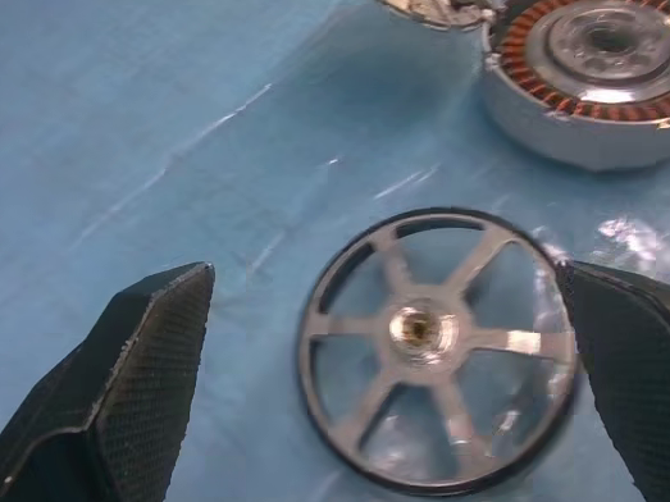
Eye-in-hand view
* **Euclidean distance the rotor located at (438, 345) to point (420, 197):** 7.6 cm
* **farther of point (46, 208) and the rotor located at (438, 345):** Point (46, 208)
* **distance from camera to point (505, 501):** 14.4 cm
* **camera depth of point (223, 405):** 17.2 cm
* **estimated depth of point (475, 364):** 16.5 cm
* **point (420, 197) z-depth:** 20.1 cm
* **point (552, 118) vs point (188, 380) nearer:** Point (188, 380)
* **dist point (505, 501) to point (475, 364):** 4.0 cm
